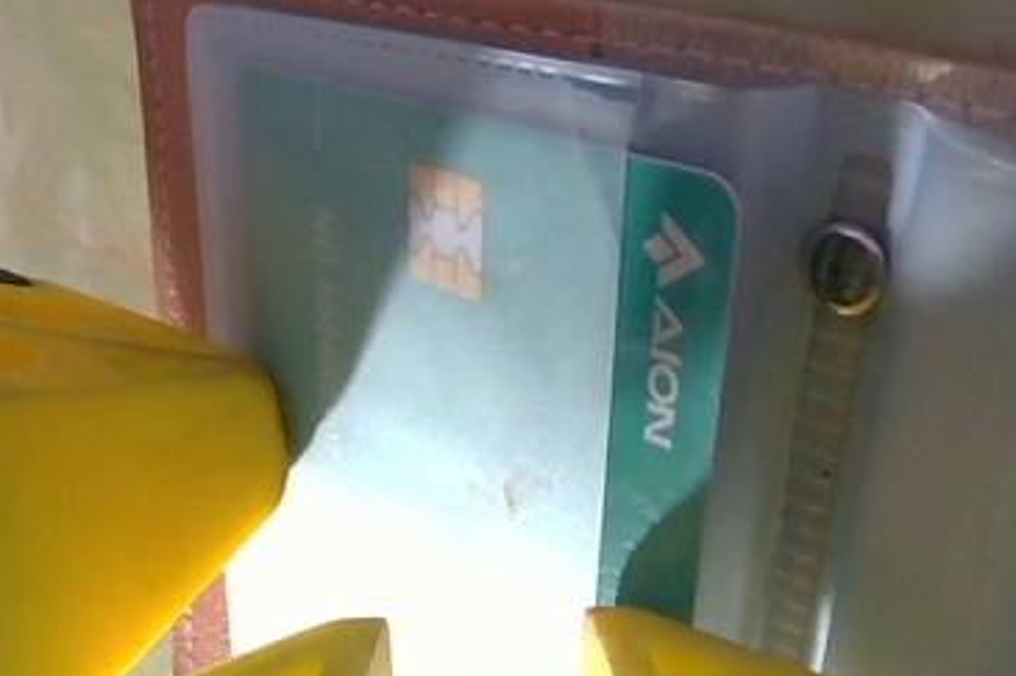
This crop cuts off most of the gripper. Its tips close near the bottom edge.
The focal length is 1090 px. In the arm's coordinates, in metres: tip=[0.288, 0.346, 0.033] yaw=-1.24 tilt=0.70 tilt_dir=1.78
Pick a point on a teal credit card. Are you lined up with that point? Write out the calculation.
Teal credit card: pixel (488, 301)
Going straight down, the gripper lands at: (550, 608)
Gap right in the picture ≈ -0.006 m
Gap up in the picture ≈ 0.029 m
Picture right, in the arm's axes = (cos(yaw), sin(yaw)) = (cos(-1.24), sin(-1.24)) = (0.325, -0.946)
Picture up, in the arm's axes = (-sin(yaw), cos(yaw)) = (0.946, 0.325)
Move = gap right × picture right + gap up × picture up = -0.006 × (0.325, -0.946) + 0.029 × (0.946, 0.325) = (0.025, 0.015) m
Target = tip + move = (0.288, 0.346) + (0.025, 0.015) = (0.313, 0.361) m
Length of the move = √(0.025² + 0.015²) = 0.029 m
Lined up (within 0.02 m)? 0.029 ≥ 0.02, so no
